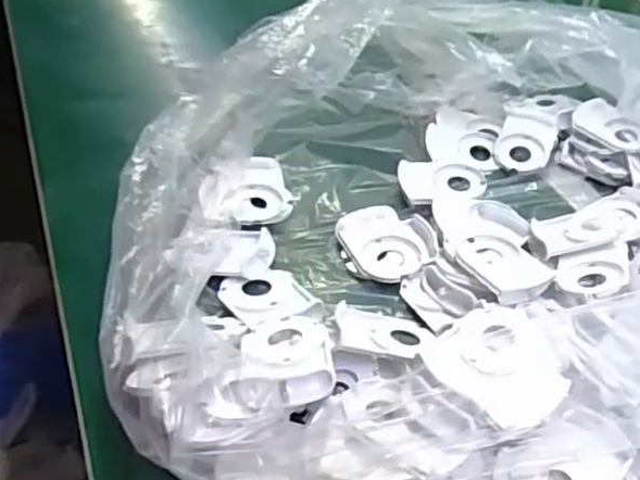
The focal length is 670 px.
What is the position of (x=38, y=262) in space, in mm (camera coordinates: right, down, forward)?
(-514, 44, 1410)

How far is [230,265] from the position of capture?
0.567m

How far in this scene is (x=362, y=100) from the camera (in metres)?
0.701

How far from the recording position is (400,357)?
470 millimetres

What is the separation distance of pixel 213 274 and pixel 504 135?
342 mm

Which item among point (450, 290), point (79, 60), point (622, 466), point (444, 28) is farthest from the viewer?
point (79, 60)

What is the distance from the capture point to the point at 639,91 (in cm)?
64.0

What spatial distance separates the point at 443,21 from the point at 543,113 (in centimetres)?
16.1

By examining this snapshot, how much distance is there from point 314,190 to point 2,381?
0.523 m

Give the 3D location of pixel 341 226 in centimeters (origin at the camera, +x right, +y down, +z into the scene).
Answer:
(2.1, -1.2, 60.0)

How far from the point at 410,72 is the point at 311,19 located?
0.179 meters

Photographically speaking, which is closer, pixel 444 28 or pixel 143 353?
pixel 143 353

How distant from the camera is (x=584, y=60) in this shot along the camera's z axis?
0.660m

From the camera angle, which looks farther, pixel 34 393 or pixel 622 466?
pixel 34 393

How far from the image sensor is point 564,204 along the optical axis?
24.20 inches

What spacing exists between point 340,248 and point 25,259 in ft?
3.242

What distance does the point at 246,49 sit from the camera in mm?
676

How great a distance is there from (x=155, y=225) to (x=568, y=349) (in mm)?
328

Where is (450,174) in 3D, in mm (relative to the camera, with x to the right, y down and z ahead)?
(130, -66, 660)

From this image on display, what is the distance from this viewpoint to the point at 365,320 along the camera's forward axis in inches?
20.08

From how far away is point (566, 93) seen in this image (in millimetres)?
761

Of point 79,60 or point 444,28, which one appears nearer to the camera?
point 444,28

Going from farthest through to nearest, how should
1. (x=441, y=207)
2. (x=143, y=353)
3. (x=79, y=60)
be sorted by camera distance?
(x=79, y=60) → (x=441, y=207) → (x=143, y=353)
